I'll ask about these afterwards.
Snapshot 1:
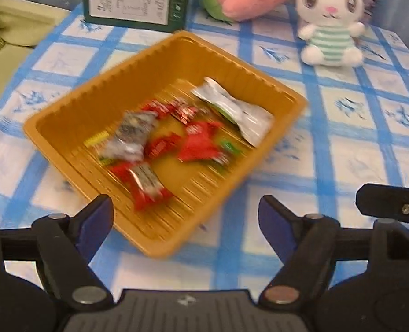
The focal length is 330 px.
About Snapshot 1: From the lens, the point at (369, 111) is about 499 millimetres away.
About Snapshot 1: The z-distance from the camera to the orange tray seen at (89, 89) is 363 millimetres.
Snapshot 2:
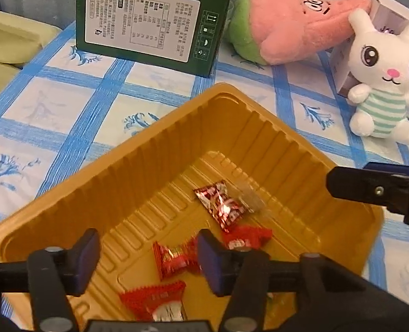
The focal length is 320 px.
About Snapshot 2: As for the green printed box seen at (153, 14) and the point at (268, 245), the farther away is the green printed box seen at (153, 14).
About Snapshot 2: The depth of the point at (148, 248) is 261 millimetres.
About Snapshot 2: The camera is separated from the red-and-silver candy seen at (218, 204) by 288 millimetres.
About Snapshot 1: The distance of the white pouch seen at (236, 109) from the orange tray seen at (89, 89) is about 189 millimetres.
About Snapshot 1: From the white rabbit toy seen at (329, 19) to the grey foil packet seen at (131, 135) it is 392 millimetres.
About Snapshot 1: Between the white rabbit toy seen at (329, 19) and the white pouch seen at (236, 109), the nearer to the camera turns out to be the white pouch.
